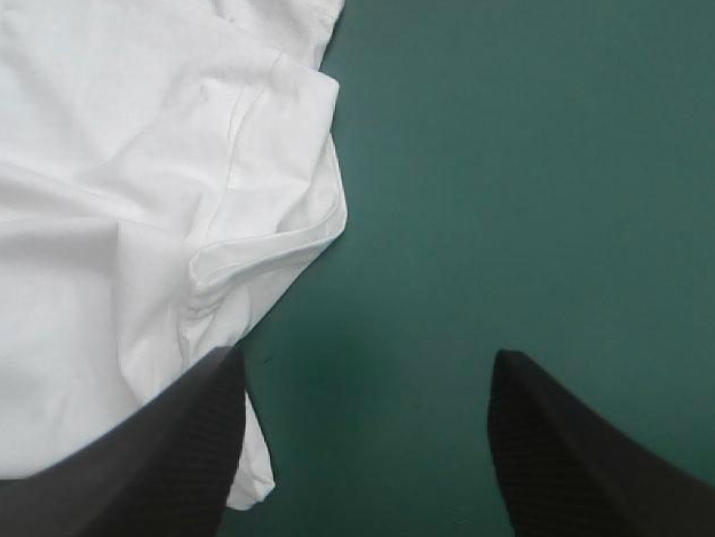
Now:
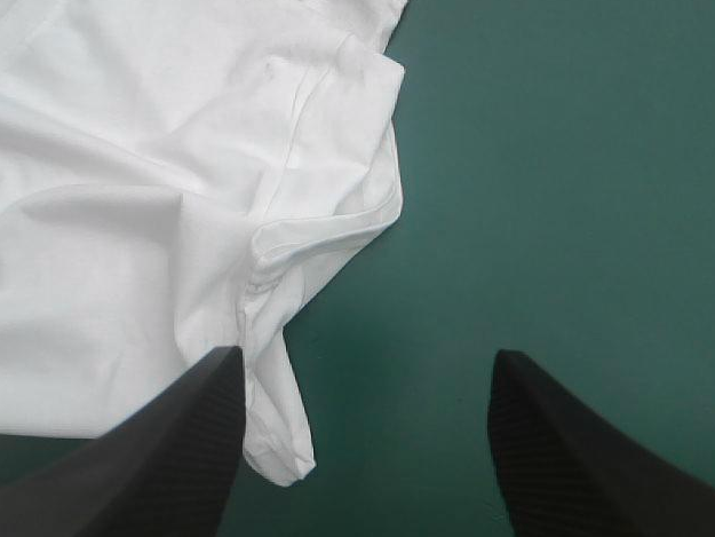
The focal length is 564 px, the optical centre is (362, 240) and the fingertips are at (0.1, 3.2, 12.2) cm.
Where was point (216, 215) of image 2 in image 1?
[155, 242]
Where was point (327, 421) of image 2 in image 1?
[286, 440]
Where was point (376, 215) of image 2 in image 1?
[321, 229]
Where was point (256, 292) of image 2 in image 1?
[197, 317]
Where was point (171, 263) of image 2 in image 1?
[113, 294]
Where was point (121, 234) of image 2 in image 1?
[61, 267]
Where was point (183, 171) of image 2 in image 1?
[120, 199]
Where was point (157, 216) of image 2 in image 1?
[96, 247]
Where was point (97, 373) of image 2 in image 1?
[46, 410]
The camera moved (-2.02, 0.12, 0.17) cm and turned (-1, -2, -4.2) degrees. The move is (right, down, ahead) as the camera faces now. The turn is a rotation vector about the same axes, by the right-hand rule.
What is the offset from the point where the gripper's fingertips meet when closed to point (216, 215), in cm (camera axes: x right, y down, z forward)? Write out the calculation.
Same point in image 1: (155, 242)
Lens distortion: small
With the camera's turn undone = (155, 242) rotated by (1, 2, 4.2) degrees = (178, 218)
Shift in x = 178 - 216 = -38 px
Pixels from centre = 178 - 362 = -184 px
Depth = (focal length · move right - pixels from centre · move ahead) / shift = (564 · (-2.02) - (-184) · 0.17) / (-38) = (-1139.28 - (-31.28)) / (-38) = -1108 / (-38) = 29.2 cm
Right of the camera = (x - centre x) · depth / focal length = (216 - 362) · 29.2 / 564 = -7.6 cm
Down from the camera = (y - centre y) · depth / focal length = (215 - 240) · 29.2 / 564 = -1.3 cm
From the fingertips = (right, down, depth) - fingertips = (-7.6, -1.3, 29.2) - (0.1, 3.2, 12.2) = (-7.7, -4.5, 17.0) cm
If I closed now, would that point be between the fingertips? no
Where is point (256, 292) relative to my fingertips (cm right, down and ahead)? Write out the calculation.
Same point in image 1: (197, 317)
Lens distortion: small
With the camera's turn undone = (197, 317) rotated by (1, 2, 4.2) degrees = (214, 295)
Shift in x = 214 - 256 = -42 px
Pixels from centre = 214 - 362 = -148 px
Depth = (focal length · move right - pixels from centre · move ahead) / shift = (564 · (-2.02) - (-148) · 0.17) / (-42) = (-1139.28 - (-25.16)) / (-42) = -1114.12 / (-42) = 26.5 cm
Right of the camera = (x - centre x) · depth / focal length = (256 - 362) · 26.5 / 564 = -5.0 cm
Down from the camera = (y - centre y) · depth / focal length = (292 - 240) · 26.5 / 564 = 2.4 cm
From the fingertips = (right, down, depth) - fingertips = (-5.0, 2.4, 26.5) - (0.1, 3.2, 12.2) = (-5.1, -0.8, 14.3) cm
If I closed now, would that point be between the fingertips? no
